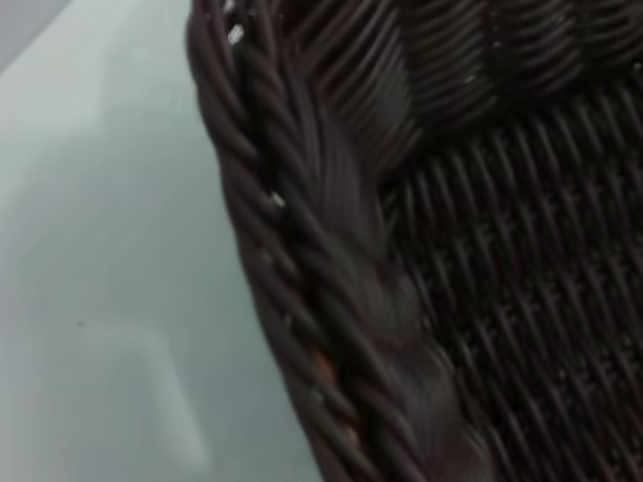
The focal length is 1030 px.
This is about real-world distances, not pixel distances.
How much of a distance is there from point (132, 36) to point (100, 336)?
136mm

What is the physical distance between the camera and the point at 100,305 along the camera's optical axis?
41.7 cm

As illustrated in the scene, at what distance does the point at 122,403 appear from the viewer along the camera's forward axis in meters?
0.406

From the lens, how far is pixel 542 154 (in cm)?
43.3

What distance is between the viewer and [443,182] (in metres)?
0.427

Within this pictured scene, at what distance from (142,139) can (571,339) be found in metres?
0.196

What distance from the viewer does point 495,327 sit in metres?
0.416

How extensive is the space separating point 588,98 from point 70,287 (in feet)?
0.754

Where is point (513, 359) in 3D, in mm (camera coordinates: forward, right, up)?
(412, 76, -47)

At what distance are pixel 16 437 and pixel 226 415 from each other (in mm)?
84

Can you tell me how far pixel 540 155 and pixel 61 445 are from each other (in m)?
0.227

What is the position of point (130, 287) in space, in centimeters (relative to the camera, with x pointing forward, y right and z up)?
(42.1, -7.9, -1.9)

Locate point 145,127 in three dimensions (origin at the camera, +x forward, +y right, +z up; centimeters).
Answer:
(44.1, -7.6, 4.9)

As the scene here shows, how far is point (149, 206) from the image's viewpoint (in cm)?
43.2

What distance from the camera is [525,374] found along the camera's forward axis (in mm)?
411

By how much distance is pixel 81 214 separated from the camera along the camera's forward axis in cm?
42.9

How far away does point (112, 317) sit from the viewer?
1.365 ft
